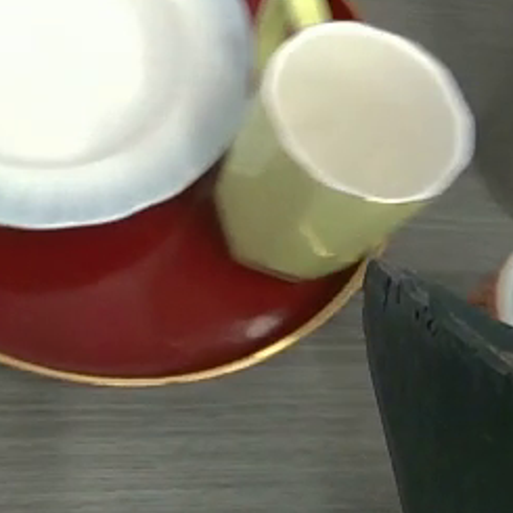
Prompt: How far into the scene is the red plate @ (139,300), counting from the camera (cm)?
Response: 37.8

Prompt: Any idea how wide the cup @ (354,137) is (cm)?
Response: 8.4

Prompt: How far does the cup @ (354,137) lie from the point of view of this shot (cm)?
Response: 36.3

